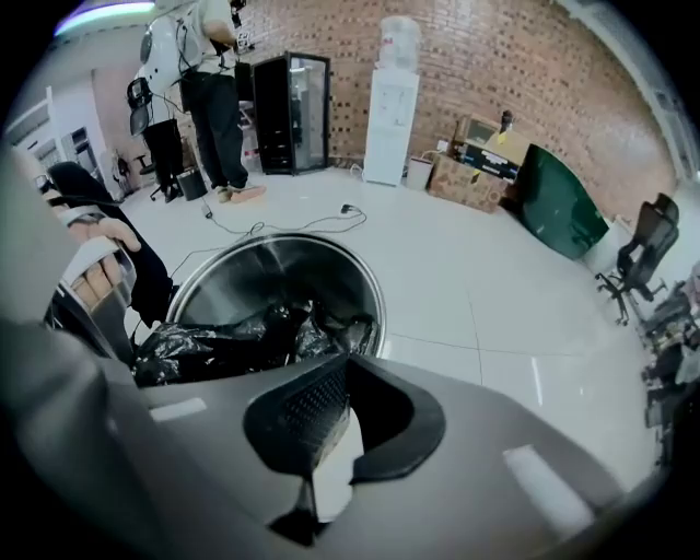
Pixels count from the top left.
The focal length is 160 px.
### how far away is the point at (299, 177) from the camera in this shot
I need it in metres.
Roughly 1.325 metres

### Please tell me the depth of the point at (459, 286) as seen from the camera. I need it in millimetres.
Roughly 574 millimetres

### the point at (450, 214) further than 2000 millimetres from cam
No

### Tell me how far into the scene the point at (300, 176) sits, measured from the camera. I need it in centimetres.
Roughly 135.0 centimetres

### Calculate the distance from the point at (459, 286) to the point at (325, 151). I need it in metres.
Roughly 1.664 metres

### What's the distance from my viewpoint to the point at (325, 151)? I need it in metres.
Roughly 1.413 metres

